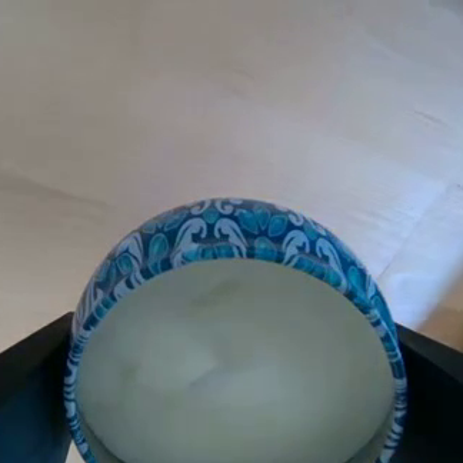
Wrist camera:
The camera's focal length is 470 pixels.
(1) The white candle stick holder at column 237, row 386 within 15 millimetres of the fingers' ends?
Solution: no
